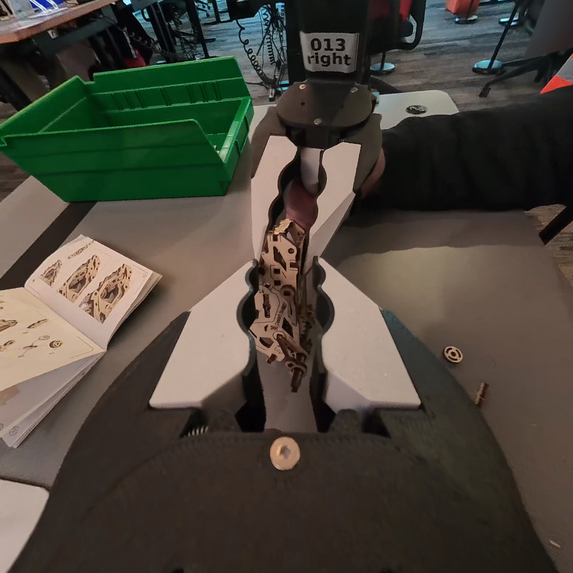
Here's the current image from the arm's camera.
The real-world distance between the spot at pixel <490, 246> and the spot at pixel <401, 58> is approximately 3353 mm.
From where the picture was taken, the spot at pixel <373, 30> is about 1404 mm away.
Seen from the camera, the spot at pixel <125, 322> lies at a depth of 245 mm.
The distance between the lens and the spot at pixel <36, 301> is 268 mm.
The spot at pixel <401, 58> appears at a camera distance of 2474 mm.
Of the spot at pixel <490, 246> and the spot at pixel <34, 381>, the one farther from the camera is the spot at pixel <490, 246>.
The camera depth at the spot at pixel <398, 266> is 246 mm.
